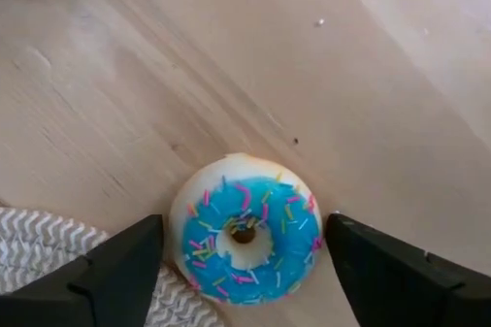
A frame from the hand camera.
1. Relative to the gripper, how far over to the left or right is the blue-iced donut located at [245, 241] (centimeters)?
Left 0.2 cm.
